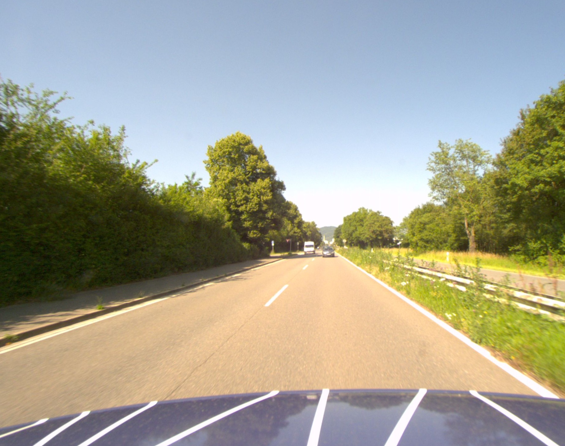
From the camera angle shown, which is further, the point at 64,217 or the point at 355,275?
the point at 355,275

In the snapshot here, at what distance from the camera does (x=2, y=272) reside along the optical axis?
862cm

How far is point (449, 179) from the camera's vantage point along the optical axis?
30.8m

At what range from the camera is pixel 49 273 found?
9910 mm

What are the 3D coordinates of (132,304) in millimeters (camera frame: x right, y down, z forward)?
(-4453, 2496, 9345)

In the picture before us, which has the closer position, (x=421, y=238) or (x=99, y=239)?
(x=99, y=239)

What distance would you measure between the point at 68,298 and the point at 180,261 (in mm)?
7379

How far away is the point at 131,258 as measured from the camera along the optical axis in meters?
13.6

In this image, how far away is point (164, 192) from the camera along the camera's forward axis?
58.7 ft

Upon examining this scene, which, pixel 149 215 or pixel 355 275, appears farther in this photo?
pixel 149 215

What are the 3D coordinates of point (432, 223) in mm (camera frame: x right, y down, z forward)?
(23001, 59, 40857)

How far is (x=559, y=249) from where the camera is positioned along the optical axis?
649 inches

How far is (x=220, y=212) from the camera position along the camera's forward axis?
2613 cm

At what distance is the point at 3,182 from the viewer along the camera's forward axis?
830 cm

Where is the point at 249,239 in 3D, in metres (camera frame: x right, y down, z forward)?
(-3.79, 2.22, 36.90)

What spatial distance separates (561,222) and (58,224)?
87.3 feet

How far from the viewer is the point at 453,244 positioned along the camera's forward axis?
2018 inches

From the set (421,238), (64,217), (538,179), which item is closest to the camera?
(64,217)

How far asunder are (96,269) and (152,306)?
353cm

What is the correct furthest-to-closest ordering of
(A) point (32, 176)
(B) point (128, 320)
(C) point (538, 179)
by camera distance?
(C) point (538, 179)
(A) point (32, 176)
(B) point (128, 320)

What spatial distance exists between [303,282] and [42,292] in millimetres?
8627

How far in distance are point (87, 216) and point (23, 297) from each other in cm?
312

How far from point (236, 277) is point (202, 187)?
20.4 meters
